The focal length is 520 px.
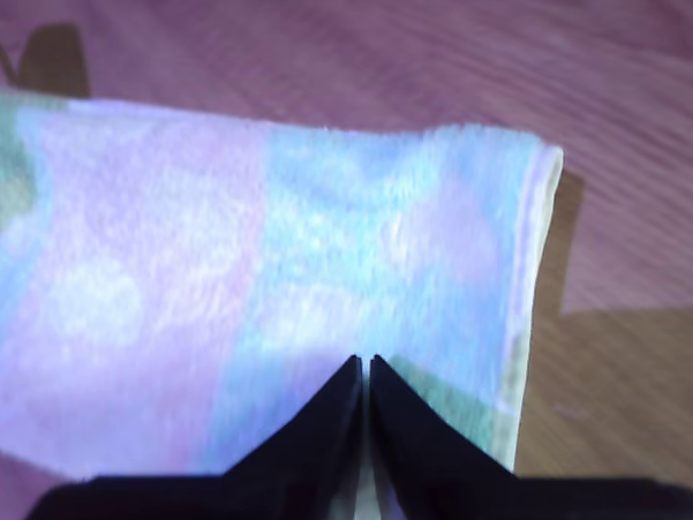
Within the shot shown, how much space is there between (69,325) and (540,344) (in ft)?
0.488

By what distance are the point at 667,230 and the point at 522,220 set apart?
0.043 meters

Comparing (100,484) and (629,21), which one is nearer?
(100,484)

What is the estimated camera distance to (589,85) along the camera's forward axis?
0.525ft

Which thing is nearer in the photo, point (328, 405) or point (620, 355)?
point (328, 405)

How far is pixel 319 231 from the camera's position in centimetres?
15.9

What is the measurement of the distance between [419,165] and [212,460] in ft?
0.342

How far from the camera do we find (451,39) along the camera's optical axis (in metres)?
0.176

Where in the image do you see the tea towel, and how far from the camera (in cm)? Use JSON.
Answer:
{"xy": [211, 271], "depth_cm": 16.7}

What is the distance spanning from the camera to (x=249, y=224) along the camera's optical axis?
0.167m

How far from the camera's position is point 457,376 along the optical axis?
0.458 ft

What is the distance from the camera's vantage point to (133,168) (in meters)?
0.182

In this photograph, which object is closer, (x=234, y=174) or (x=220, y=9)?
(x=234, y=174)

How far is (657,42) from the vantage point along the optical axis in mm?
157

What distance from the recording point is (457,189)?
5.81 inches

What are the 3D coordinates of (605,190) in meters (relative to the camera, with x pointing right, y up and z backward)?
(0.076, 0.020, -0.152)

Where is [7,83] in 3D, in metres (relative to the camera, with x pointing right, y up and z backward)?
(-0.143, 0.075, -0.224)

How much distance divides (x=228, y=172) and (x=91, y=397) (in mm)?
84
